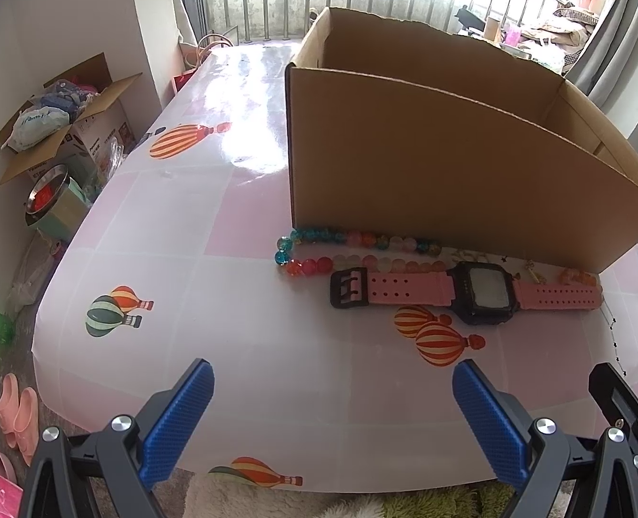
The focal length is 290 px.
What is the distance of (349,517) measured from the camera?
0.133 metres

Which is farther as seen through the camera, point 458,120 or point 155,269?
point 155,269

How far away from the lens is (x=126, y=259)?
0.201m

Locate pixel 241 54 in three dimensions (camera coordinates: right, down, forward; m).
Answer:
(-0.144, -0.376, 0.426)

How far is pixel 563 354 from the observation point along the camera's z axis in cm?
16.3

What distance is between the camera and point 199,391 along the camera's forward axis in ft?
0.318

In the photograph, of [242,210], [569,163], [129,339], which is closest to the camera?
[569,163]

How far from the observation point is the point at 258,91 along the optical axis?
1.119 ft

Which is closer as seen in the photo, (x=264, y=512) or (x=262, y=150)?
(x=264, y=512)

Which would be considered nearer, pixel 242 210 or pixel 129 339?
pixel 129 339

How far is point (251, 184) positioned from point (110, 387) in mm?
195

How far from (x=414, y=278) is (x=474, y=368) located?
9.7 cm

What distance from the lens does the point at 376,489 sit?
12.5cm

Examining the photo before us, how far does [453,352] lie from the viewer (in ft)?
0.550

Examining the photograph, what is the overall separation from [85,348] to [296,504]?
187mm

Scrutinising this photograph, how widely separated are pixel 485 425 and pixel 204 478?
0.163 m

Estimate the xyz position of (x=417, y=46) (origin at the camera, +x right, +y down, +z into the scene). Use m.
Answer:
(0.105, -0.241, 0.249)

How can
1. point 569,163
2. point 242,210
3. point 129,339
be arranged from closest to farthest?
point 569,163
point 129,339
point 242,210

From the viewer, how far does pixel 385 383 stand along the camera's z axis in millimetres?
158

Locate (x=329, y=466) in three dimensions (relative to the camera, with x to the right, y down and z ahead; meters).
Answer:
(0.005, 0.116, 0.133)

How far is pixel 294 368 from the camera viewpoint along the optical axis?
16.3cm

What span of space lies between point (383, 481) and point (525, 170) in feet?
0.680

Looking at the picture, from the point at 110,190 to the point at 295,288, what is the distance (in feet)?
0.763
